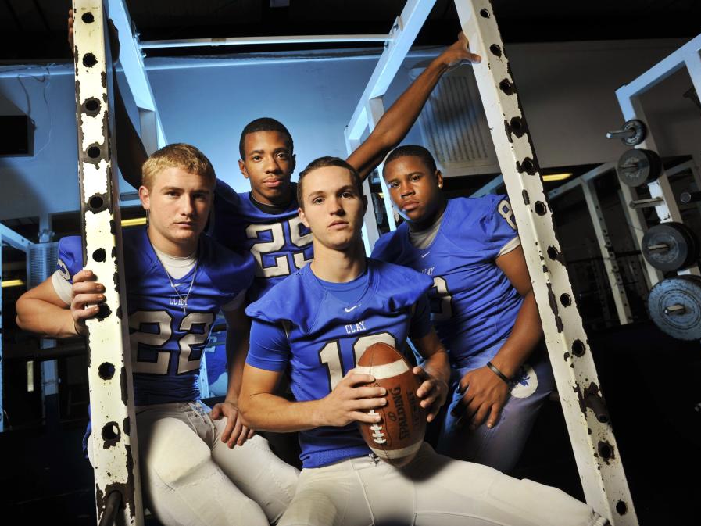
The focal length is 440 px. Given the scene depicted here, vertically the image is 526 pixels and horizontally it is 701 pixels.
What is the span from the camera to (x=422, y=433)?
109 cm

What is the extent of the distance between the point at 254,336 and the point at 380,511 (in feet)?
1.79

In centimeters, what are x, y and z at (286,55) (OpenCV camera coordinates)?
(-60, -194, 416)

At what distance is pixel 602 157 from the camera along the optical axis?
4807 millimetres

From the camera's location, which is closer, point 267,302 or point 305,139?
point 267,302

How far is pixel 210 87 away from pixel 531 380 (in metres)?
3.60

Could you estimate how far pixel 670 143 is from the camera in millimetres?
5022

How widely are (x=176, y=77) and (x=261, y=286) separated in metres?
3.08

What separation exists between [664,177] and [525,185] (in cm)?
272

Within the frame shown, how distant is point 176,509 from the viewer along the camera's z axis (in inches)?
42.1

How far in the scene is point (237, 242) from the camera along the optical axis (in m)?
1.74

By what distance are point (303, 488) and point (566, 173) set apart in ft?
17.4

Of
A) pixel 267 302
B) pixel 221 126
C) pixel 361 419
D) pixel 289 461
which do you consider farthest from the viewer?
pixel 221 126

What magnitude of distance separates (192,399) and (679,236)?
3171mm

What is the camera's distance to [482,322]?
171 cm

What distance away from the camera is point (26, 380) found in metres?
5.09

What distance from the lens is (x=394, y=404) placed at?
3.39 feet

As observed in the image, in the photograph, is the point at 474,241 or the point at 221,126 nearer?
the point at 474,241

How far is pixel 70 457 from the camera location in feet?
10.0

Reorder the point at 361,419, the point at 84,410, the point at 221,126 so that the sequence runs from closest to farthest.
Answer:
the point at 361,419
the point at 221,126
the point at 84,410

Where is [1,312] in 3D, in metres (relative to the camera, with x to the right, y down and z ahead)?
(-2.91, 0.41, 3.70)

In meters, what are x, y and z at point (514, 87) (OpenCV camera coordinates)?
(0.46, -0.49, 1.24)
